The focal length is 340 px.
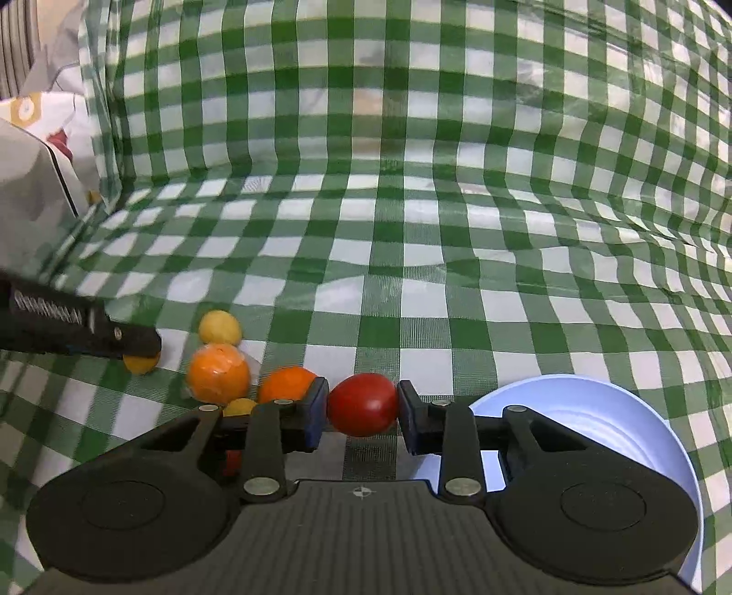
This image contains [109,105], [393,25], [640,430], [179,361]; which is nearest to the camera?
[640,430]

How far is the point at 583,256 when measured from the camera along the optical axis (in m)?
0.272

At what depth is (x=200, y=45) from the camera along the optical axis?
27.7 cm

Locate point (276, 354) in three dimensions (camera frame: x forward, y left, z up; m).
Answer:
(0.217, 0.057, -0.031)

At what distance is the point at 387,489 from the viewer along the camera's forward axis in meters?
0.057

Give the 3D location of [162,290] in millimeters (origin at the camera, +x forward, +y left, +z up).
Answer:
(244, 163, 13)

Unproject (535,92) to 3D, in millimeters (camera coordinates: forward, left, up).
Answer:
(295, -196, 242)

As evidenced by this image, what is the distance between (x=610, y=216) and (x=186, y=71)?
546 millimetres

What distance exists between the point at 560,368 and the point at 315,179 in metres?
0.309

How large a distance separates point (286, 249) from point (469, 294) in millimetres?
154

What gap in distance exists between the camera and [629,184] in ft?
1.095

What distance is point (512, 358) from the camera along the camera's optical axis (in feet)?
0.685

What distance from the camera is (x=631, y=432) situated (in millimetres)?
155

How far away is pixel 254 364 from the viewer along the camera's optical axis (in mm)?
213

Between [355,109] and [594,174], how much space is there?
0.307 meters

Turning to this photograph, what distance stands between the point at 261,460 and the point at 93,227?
0.423 meters

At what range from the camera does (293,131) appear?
13.79 inches

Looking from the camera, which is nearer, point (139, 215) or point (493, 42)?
point (493, 42)

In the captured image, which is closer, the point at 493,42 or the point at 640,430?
the point at 640,430

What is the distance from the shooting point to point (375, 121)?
1.118 ft

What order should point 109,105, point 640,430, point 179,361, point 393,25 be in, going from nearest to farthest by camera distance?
1. point 640,430
2. point 179,361
3. point 393,25
4. point 109,105

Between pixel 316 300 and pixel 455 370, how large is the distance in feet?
0.352

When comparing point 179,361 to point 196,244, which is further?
point 196,244
